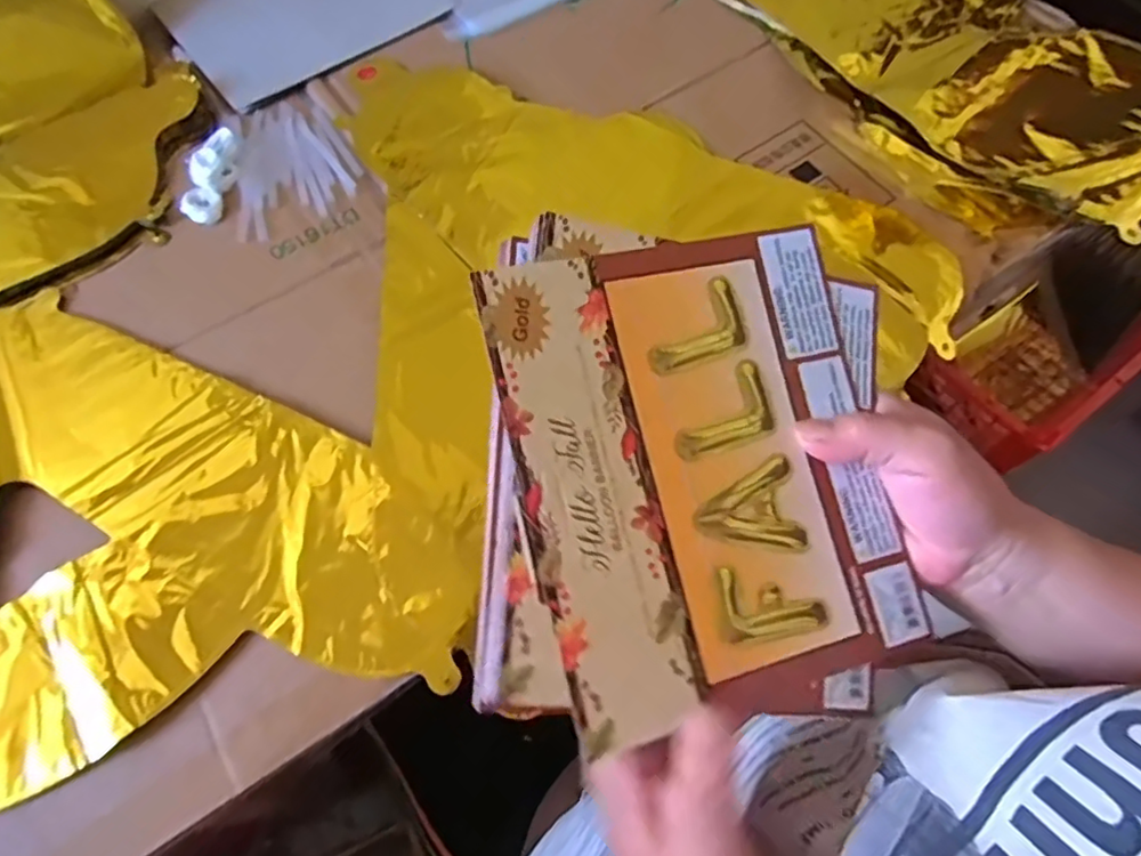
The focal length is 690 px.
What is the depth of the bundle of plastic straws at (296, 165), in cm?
49.6
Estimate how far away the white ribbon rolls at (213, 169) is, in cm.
47.5
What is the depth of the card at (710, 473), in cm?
28.7
